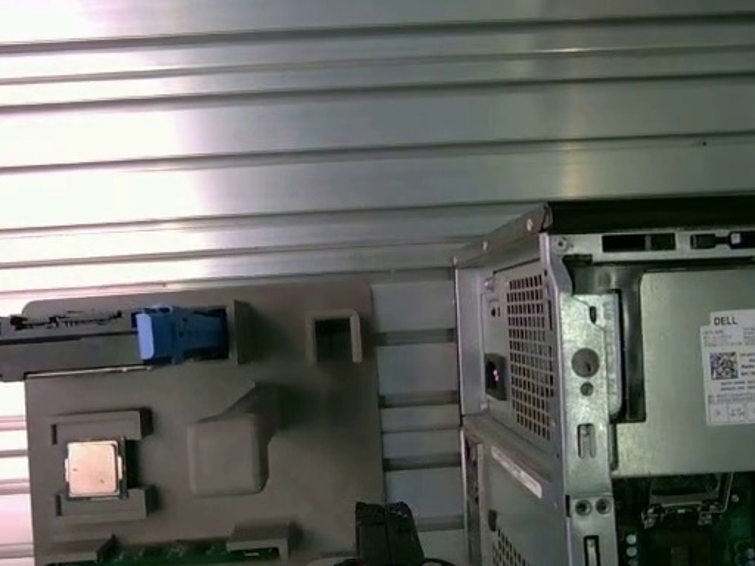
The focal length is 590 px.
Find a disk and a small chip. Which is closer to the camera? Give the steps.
Disk: at (56, 342), depth ≈ 21.2 cm
Small chip: at (93, 467), depth ≈ 34.4 cm
Depths: 21.2 < 34.4
Answer: disk
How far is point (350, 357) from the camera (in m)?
0.36
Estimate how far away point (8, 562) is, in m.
0.36
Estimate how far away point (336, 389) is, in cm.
36.4
